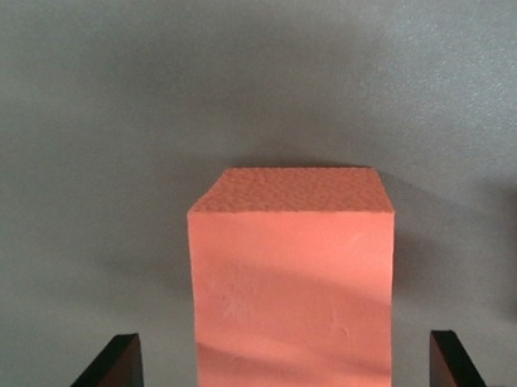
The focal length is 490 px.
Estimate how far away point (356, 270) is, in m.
0.132
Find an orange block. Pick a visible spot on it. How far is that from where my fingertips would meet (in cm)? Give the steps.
Where the fingertips would meet: pixel (286, 340), depth ≈ 16.4 cm
Orange block: pixel (291, 289), depth ≈ 13.4 cm
Ahead = object depth − fingertip depth = 13.4 − 16.4 = -3.0 cm
Right of the fingertips ≈ 0.4 cm
Down from the fingertips ≈ -2.5 cm
Total distance = √(ahead² + right² + down²) = √((-3.0)² + 0.4² + (-2.5)²) = 3.9 cm
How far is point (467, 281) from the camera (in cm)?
19.9
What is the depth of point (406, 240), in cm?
19.6
